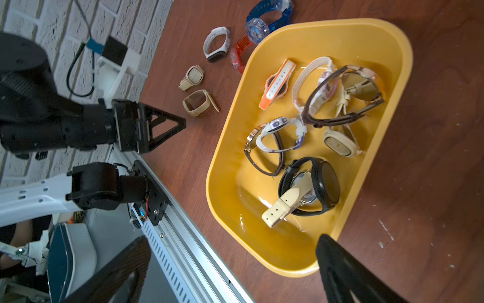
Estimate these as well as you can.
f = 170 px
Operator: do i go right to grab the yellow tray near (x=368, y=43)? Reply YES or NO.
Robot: YES.
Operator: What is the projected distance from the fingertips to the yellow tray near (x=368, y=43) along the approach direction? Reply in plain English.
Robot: The approach-axis offset between the TCP and the yellow tray near (x=368, y=43) is 12.9 cm.
